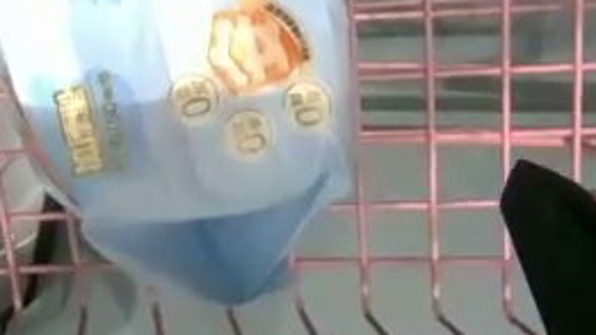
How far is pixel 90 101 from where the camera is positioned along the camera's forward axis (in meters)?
0.153

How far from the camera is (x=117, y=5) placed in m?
0.152

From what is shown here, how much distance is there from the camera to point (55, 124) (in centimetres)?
15.2

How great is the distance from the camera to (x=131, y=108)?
0.155 metres

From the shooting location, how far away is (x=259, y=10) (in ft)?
0.518

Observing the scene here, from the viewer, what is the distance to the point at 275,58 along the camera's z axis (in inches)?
6.25

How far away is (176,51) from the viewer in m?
0.155
